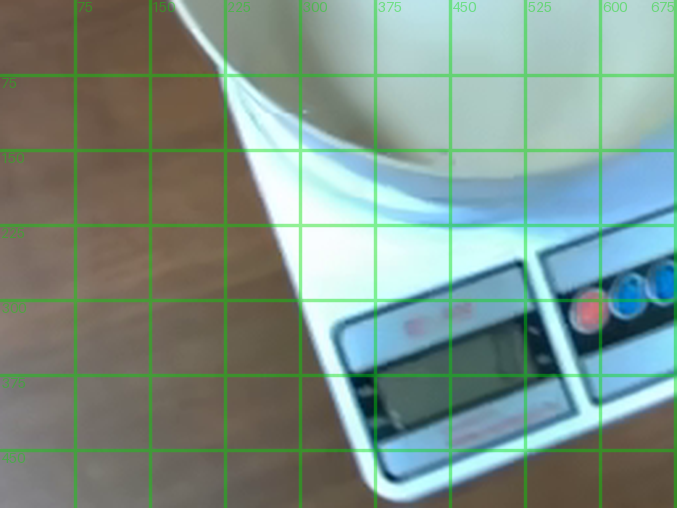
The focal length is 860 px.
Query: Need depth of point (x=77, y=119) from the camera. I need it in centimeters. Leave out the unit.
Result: 32.9
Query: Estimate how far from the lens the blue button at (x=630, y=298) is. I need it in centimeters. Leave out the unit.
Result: 27.9
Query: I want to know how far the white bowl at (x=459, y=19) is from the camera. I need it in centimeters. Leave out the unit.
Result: 28.7
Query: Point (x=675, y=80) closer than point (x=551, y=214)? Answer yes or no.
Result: yes
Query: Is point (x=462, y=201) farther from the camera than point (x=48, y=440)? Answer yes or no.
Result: no
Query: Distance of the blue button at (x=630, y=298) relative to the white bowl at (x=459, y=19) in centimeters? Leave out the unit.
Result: 10.9
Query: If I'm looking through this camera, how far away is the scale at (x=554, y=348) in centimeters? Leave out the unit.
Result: 27.8
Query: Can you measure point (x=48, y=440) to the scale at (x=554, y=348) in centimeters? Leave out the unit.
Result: 17.0
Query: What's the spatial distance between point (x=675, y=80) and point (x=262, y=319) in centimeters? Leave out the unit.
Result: 15.8
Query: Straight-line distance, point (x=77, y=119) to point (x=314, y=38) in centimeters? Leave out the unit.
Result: 9.5
